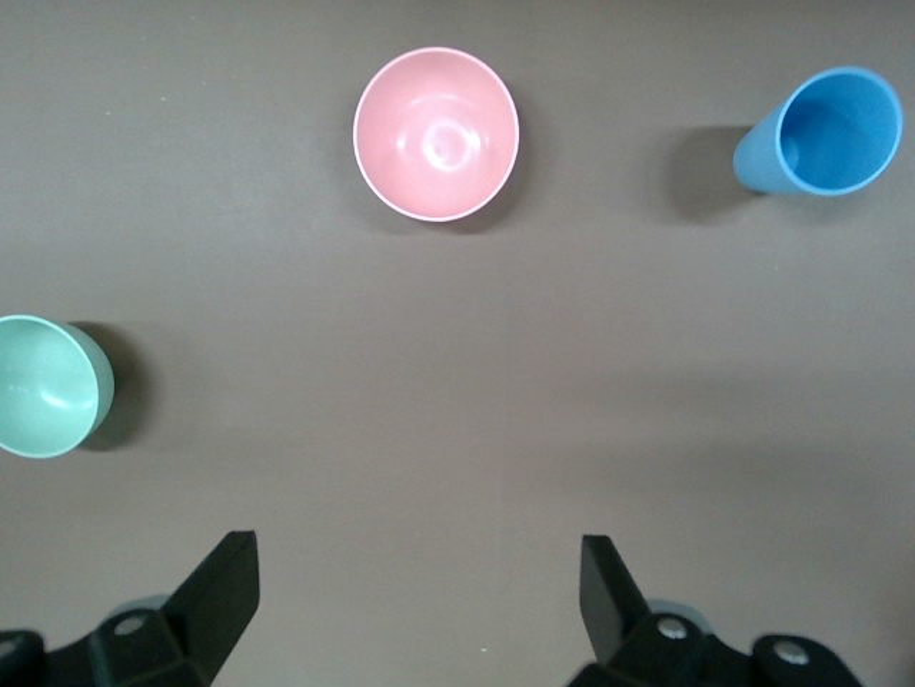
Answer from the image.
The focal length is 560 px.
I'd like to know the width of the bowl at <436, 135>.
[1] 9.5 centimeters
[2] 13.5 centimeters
[2] 13.5 centimeters
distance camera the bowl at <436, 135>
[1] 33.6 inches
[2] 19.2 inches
[2] 19.2 inches
